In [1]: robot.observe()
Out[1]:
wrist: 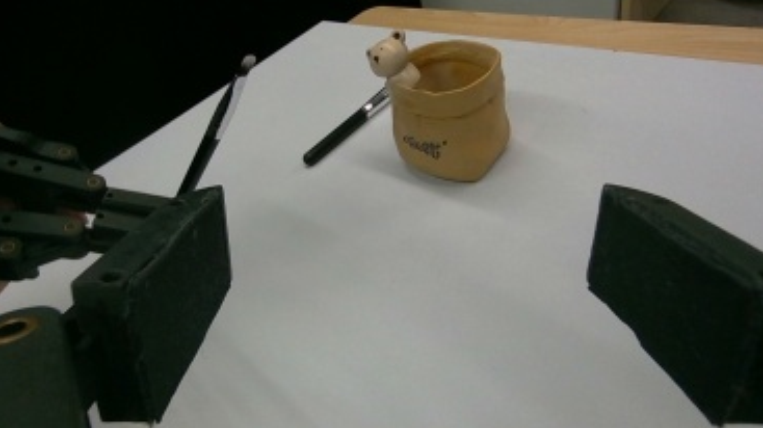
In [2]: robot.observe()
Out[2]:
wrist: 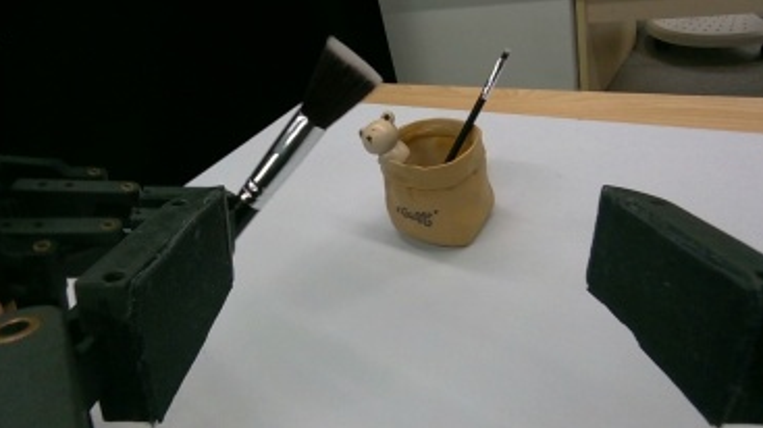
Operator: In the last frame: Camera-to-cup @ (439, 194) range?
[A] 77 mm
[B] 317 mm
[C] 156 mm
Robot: [B] 317 mm
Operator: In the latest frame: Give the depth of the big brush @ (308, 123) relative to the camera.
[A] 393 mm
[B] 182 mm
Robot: [B] 182 mm
